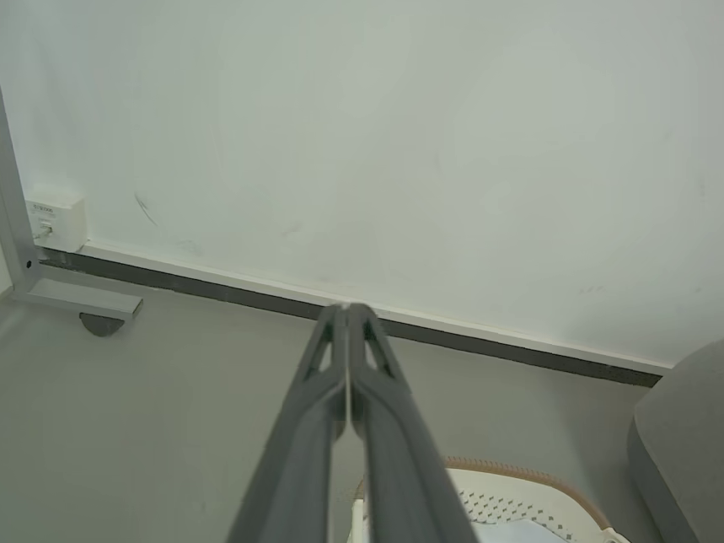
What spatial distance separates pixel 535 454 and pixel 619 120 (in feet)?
1.776

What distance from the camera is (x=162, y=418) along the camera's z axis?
0.571 metres

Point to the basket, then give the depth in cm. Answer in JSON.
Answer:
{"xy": [538, 501], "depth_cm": 49.4}

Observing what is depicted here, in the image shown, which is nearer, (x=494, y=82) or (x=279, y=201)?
(x=494, y=82)

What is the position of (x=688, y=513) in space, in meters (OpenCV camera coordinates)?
(0.431, 0.319, 0.535)

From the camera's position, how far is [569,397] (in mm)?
830

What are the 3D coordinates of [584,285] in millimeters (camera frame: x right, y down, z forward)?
(411, 26, 780)

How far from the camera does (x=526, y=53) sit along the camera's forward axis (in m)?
0.574

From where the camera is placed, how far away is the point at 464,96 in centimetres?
60.4

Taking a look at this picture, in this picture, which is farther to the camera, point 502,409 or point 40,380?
point 502,409

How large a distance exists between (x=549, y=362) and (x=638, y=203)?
361 millimetres

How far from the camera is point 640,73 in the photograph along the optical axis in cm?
58.7

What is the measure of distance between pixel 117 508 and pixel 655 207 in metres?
0.903

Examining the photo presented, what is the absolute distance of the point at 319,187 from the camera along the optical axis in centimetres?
67.7

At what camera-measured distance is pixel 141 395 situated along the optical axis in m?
0.592

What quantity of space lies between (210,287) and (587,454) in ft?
2.453

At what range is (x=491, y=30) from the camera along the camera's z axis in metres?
0.559
